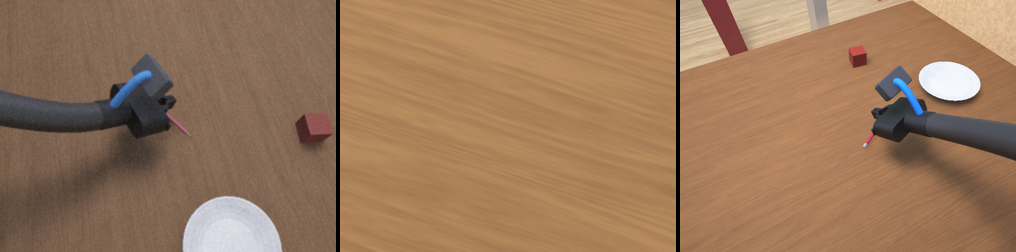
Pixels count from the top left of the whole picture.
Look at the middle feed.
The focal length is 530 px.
camera-to-pixel (638, 95) distance	23.2 cm
depth of pixel (540, 191)	20.3 cm
pixel (480, 132) camera range	21.8 cm
distant one of pixel (487, 242), pixel (351, 120)	Pixel (351, 120)
point-to-point distance pixel (529, 176)–pixel (540, 191)	0.8 cm
